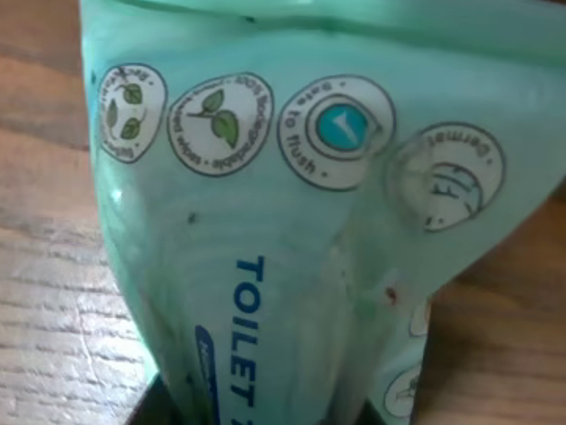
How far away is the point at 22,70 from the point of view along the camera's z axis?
0.093 meters

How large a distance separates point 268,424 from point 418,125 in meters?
0.054

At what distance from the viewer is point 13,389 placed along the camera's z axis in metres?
0.111

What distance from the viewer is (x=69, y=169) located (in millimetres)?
98

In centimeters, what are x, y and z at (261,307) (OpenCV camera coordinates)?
(-0.3, 1.4, 7.4)

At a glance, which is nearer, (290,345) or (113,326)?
(290,345)

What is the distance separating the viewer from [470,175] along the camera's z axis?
0.093 m

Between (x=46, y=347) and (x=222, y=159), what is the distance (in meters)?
0.063

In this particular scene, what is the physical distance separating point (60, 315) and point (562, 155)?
10.5 cm

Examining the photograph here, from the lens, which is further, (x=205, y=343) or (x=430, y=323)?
(x=430, y=323)

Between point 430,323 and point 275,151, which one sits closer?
point 275,151

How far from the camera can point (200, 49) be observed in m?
0.086

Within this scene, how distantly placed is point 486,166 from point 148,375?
3.19 inches

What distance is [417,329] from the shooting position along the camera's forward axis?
10.2 centimetres

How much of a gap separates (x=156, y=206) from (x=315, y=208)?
0.084 feet

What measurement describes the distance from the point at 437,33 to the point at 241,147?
39mm

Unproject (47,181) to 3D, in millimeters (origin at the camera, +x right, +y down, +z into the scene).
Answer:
(-47, -6, 99)

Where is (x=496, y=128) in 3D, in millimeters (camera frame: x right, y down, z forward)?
(37, -15, 92)

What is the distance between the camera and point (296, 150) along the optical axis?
0.269 ft

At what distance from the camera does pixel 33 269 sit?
10.4 centimetres

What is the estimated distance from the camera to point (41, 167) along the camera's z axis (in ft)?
0.321
